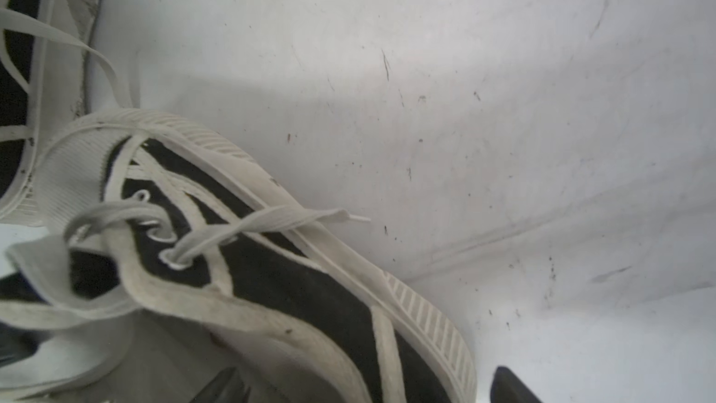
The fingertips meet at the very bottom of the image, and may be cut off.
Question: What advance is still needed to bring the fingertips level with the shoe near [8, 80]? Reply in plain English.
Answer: About 14.6cm, forward only.

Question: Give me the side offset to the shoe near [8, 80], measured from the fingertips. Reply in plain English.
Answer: From here, 23.1cm left.

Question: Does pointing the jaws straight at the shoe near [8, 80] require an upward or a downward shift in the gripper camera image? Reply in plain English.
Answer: Go up to aim at the shoe near [8, 80].

